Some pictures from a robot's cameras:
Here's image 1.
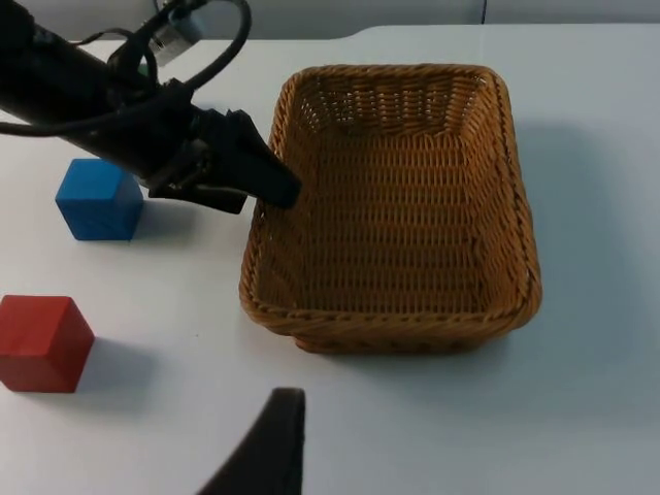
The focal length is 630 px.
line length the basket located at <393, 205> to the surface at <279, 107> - 0.130 m
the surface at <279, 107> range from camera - 0.544 m
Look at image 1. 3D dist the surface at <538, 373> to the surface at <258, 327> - 0.203 m
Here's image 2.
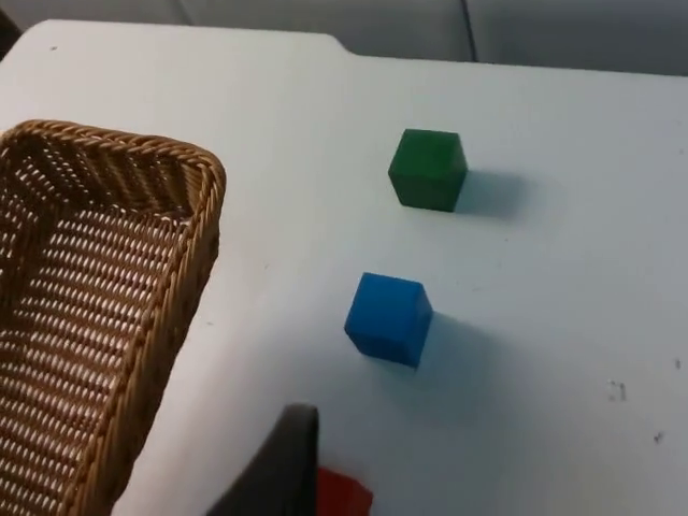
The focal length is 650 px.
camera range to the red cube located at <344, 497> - 0.421 m
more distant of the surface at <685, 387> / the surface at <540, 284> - the surface at <540, 284>
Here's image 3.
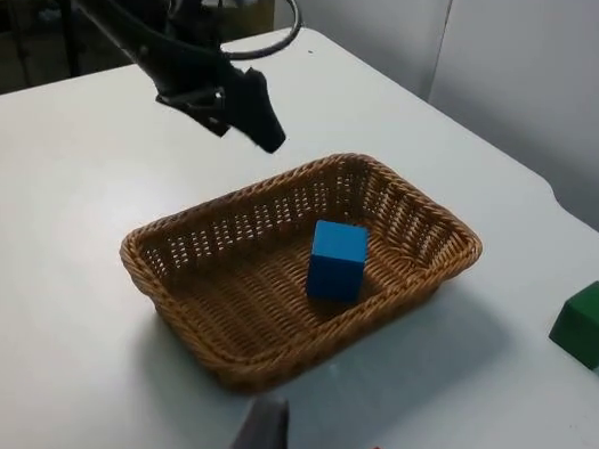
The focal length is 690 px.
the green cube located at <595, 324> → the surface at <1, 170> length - 0.623 m
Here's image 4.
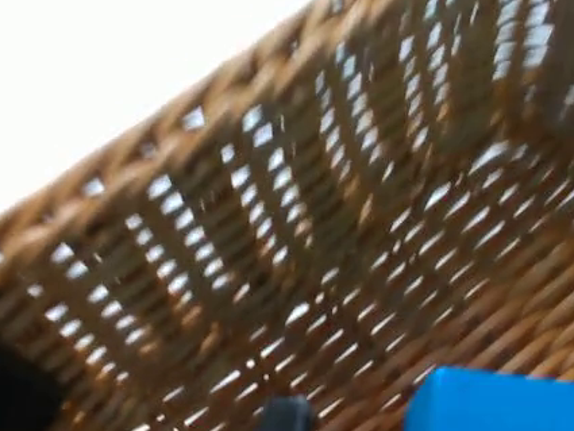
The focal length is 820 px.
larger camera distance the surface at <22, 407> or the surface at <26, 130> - the surface at <26, 130>
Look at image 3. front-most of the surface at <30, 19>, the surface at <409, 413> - the surface at <409, 413>
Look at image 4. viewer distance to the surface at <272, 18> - 0.413 m
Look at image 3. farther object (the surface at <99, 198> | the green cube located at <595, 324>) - the surface at <99, 198>
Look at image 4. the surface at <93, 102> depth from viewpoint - 0.396 m
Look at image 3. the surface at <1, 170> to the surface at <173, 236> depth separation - 0.138 m
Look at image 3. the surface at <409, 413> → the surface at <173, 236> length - 0.259 m
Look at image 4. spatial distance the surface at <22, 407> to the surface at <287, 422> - 0.078 m
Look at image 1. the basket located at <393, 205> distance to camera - 0.545 m
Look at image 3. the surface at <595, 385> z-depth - 0.618 m
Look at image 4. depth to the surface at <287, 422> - 0.105 m
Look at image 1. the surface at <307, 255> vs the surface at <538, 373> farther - the surface at <307, 255>
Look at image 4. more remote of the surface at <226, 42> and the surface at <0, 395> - the surface at <226, 42>
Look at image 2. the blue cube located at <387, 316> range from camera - 0.485 m
